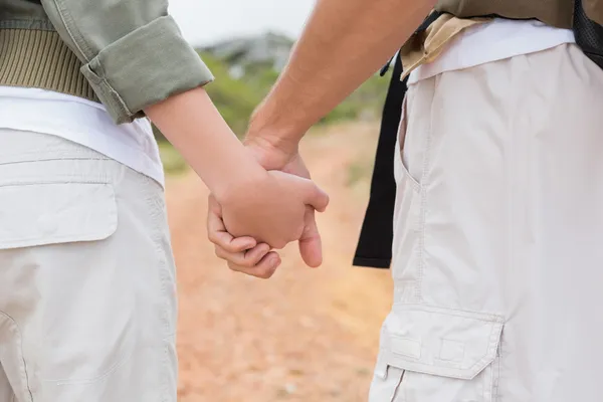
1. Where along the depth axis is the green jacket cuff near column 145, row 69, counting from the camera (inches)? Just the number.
51.1
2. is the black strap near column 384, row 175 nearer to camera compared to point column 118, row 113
No
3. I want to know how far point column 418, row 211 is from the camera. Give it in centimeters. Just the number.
131.4
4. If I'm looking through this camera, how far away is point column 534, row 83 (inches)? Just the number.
49.1
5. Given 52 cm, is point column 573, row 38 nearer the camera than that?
No
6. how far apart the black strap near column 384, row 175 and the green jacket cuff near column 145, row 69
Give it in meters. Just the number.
0.390
